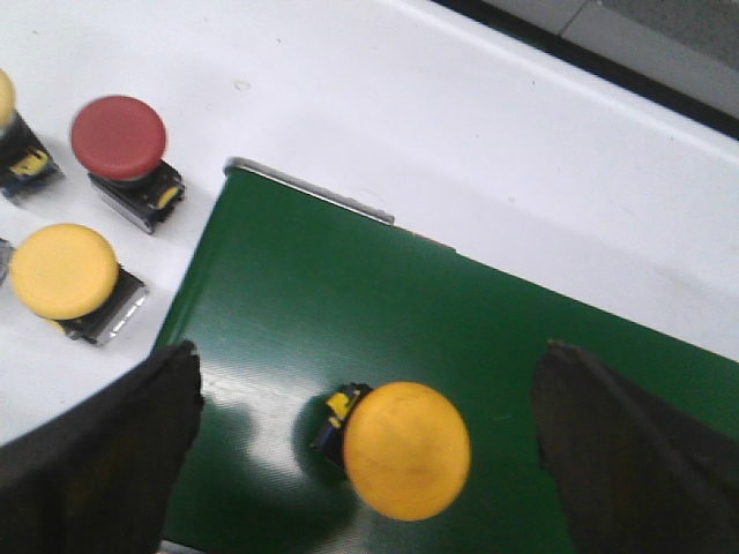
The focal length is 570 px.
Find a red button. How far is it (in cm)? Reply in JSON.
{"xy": [119, 135], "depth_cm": 24.1}
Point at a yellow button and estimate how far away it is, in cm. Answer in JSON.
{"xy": [407, 439], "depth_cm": 16.4}
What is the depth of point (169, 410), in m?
0.096
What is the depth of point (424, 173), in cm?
35.7
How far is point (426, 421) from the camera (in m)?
0.167
